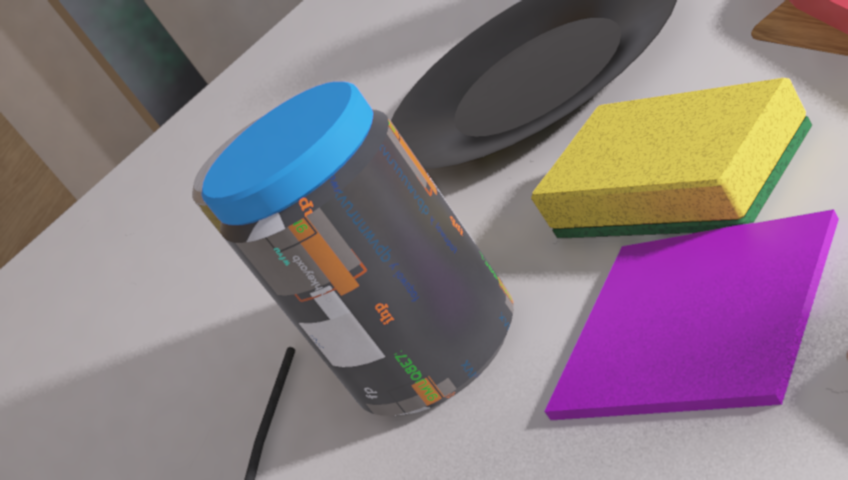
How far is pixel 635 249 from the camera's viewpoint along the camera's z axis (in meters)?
0.531

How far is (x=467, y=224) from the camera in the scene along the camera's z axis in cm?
65.1

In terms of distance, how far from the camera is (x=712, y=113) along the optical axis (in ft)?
1.765

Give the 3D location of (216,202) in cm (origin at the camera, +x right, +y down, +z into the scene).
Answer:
(-8.4, -1.5, 49.2)

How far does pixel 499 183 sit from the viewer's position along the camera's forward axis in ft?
2.190

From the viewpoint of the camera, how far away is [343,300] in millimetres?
498

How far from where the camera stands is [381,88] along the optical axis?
897mm

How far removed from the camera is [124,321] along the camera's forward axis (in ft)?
2.695

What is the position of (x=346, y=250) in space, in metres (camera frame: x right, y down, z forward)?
(-0.031, 0.004, 0.488)

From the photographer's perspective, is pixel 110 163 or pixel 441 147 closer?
pixel 441 147

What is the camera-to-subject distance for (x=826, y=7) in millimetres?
586

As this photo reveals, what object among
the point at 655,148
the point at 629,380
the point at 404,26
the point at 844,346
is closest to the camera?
the point at 844,346

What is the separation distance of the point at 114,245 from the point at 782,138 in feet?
1.960

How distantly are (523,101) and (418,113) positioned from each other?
85 mm

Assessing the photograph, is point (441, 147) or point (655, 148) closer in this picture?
point (655, 148)

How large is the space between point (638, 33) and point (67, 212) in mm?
626

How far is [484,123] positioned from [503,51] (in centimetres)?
9.0
